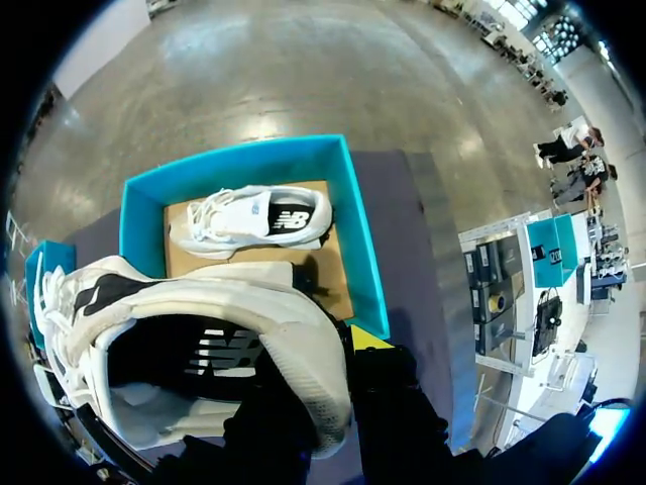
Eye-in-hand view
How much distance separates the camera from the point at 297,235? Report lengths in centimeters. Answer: 29.7 centimeters
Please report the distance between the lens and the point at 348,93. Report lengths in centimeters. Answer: 140.8 centimeters
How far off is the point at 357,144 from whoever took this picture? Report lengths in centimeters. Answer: 135.2 centimeters
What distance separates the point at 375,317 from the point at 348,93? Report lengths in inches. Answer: 69.7 inches
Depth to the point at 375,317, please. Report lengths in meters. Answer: 0.283 meters
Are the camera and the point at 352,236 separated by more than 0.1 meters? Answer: yep
